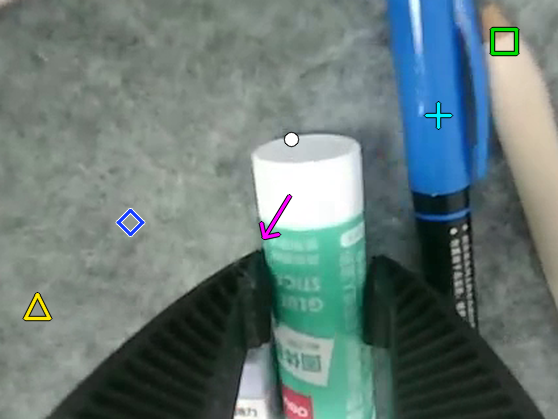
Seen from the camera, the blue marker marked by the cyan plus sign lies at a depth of 112 mm.
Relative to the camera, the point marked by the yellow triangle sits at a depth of 138 mm.
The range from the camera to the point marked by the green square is 109 mm.
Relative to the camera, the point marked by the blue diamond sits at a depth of 130 mm.
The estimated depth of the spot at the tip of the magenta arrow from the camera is 122 mm.
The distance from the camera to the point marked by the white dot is 123 mm.
